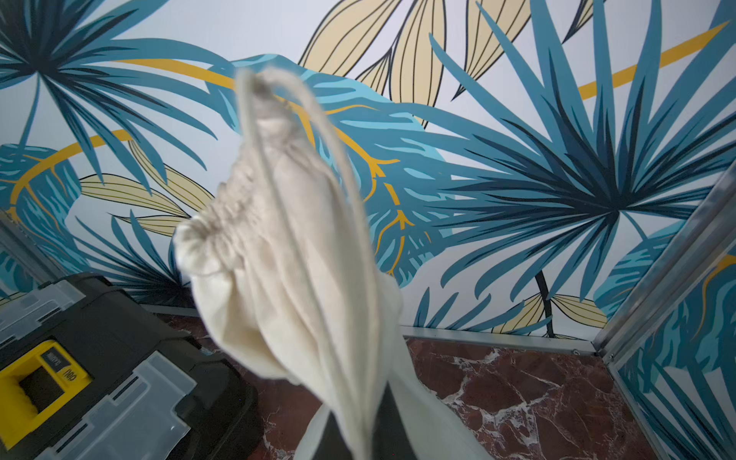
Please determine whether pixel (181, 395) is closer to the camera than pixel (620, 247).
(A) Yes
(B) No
(A) Yes
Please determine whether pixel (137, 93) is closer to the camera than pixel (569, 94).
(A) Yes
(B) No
(B) No
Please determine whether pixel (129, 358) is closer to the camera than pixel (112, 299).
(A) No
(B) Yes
(B) Yes
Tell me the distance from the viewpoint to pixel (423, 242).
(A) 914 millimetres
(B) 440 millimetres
(B) 440 millimetres
